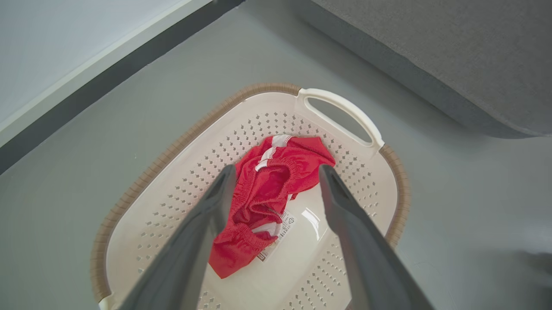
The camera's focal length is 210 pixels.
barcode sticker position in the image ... column 278, row 230
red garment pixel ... column 267, row 189
